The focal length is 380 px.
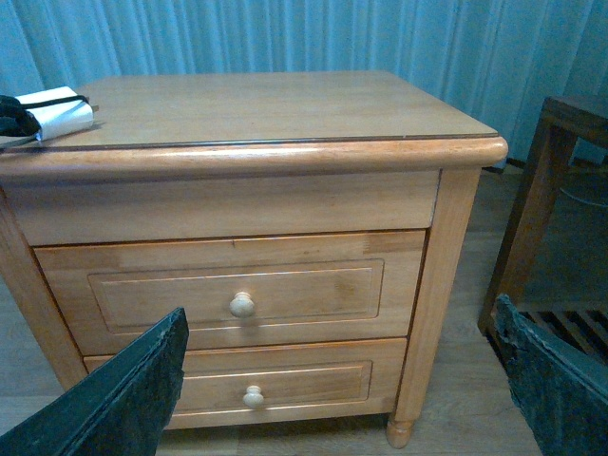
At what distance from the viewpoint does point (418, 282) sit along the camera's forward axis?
15.86 inches

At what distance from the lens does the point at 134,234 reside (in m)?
0.34

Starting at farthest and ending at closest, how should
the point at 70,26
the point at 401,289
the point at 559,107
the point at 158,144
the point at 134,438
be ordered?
the point at 70,26
the point at 559,107
the point at 401,289
the point at 158,144
the point at 134,438

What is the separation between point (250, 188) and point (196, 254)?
88 millimetres

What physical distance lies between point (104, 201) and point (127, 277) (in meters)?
0.09

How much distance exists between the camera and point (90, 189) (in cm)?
31.5

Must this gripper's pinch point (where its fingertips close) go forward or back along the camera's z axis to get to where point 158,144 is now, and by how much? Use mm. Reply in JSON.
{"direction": "forward", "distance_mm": 205}

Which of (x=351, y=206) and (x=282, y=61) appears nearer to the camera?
(x=351, y=206)

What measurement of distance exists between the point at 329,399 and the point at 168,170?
1.166 ft

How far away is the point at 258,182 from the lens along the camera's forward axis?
323mm

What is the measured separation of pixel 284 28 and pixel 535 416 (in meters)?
1.26

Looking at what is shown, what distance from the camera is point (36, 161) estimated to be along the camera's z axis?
29.3 centimetres

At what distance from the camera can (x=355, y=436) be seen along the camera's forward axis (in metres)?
0.59

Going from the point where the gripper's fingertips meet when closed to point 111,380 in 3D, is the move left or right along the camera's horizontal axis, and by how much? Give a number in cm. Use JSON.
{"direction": "left", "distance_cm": 4.4}

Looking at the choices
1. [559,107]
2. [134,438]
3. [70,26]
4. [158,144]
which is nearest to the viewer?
[134,438]

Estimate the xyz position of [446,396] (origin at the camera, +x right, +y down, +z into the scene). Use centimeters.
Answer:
(24.8, 28.6, 65.5)

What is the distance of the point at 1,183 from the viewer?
30.1 centimetres

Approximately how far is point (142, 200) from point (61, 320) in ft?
0.57

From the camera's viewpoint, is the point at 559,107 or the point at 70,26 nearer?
the point at 559,107

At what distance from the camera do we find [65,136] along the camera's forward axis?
0.32 meters

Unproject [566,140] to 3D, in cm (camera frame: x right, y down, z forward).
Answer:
(40.4, -14.3, 57.7)

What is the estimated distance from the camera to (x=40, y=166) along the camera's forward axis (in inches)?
11.52

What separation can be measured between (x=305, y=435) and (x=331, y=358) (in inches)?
8.73

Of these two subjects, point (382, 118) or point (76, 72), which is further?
point (76, 72)

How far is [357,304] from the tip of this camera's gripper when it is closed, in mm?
314

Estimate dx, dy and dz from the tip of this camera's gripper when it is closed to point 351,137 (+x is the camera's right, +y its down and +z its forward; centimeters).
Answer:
(3.1, -10.3, 21.8)

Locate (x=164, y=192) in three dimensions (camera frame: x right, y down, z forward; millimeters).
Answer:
(-119, -34, 321)
